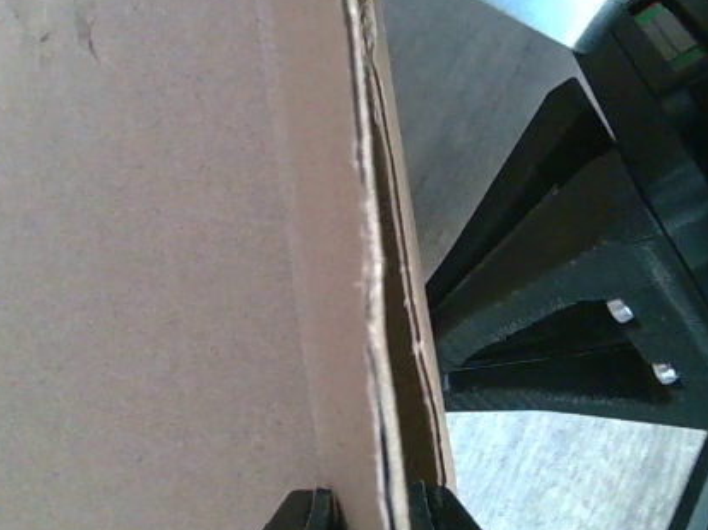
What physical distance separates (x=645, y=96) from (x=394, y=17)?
4.83 inches

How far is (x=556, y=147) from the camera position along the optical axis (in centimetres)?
13.6

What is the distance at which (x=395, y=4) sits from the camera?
223mm

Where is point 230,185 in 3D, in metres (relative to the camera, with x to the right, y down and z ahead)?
(-0.023, -0.015, 0.125)

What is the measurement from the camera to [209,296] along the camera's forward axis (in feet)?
0.414

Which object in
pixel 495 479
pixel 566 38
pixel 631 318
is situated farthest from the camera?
pixel 495 479

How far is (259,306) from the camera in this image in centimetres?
12.4

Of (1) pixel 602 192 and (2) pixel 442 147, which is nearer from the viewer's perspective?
(1) pixel 602 192

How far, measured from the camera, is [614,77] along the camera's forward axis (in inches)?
5.01

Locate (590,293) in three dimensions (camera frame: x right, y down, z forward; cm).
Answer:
(4.2, 0.5, 11.7)

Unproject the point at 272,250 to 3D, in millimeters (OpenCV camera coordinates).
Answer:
(-15, -3, 123)

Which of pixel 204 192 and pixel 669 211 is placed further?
pixel 204 192

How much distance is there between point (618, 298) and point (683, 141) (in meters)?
0.028

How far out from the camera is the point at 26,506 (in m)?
0.135

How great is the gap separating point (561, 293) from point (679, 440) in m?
0.164

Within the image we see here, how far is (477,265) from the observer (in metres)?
0.139

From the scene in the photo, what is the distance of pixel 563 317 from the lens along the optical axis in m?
0.156

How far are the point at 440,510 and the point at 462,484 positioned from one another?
150 mm

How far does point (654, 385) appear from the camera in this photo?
13.9 cm

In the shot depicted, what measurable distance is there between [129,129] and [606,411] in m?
0.116

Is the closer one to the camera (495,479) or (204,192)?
(204,192)

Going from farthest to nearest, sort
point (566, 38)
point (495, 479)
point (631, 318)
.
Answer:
point (495, 479) > point (631, 318) > point (566, 38)
